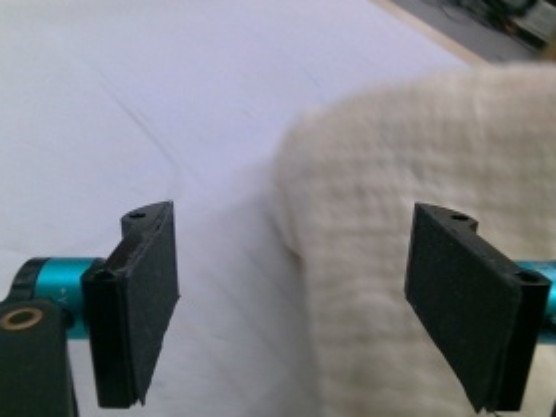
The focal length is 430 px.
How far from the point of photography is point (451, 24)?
9.152ft

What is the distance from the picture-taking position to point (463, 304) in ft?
0.272

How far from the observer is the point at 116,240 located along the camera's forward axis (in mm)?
160

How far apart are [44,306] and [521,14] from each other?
3704 millimetres

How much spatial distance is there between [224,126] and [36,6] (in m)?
0.143

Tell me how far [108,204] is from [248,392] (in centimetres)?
9.0

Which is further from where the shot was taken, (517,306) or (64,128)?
(64,128)

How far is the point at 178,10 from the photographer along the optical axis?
0.306 meters

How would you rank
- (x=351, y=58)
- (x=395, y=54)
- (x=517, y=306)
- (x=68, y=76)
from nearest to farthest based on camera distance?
(x=517, y=306)
(x=68, y=76)
(x=351, y=58)
(x=395, y=54)

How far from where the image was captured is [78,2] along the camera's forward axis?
0.271 metres

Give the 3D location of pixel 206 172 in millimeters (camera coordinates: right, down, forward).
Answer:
(-34, -17, 201)

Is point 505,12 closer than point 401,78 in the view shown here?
No

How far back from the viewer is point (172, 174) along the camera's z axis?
0.634ft

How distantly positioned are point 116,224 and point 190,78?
0.119 metres

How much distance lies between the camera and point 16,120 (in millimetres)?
185

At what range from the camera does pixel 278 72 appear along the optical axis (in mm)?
288

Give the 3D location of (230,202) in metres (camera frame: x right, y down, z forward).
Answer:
(-0.022, -0.003, 0.193)

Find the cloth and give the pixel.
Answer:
[427,154]
